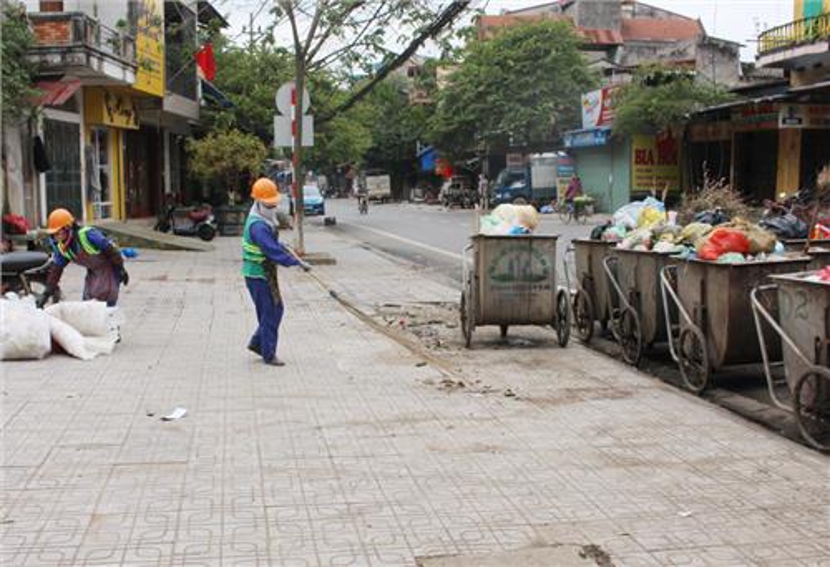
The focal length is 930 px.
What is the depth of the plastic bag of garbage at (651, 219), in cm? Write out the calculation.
Edges: (637, 217), (666, 217)
Physical size: about 26.9 cm
Size in the image = 666 - 637 = 29 px
Distance from the camera = focal length * physical size / size in the image = 930 * 26.9 / 29 = 862.7 cm
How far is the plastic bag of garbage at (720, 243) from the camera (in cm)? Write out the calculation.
Edges: (696, 250), (749, 240)
Physical size: about 39.7 cm
Size in the image = sqrt((749 - 696)^2 + (250 - 240)^2) = 54 px
Distance from the camera = focal length * physical size / size in the image = 930 * 39.7 / 54 = 683.7 cm
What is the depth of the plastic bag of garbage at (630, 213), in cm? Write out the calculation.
Edges: (612, 225), (643, 200)
Physical size: about 39.1 cm
Size in the image = sqrt((643 - 612)^2 + (225 - 200)^2) = 40 px
Distance from the camera = focal length * physical size / size in the image = 930 * 39.1 / 40 = 909.1 cm
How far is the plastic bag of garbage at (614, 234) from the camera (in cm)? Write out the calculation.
Edges: (603, 233), (625, 236)
Physical size: about 22.1 cm
Size in the image = sqrt((625 - 603)^2 + (236 - 233)^2) = 22 px
Distance from the camera = focal length * physical size / size in the image = 930 * 22.1 / 22 = 934.2 cm
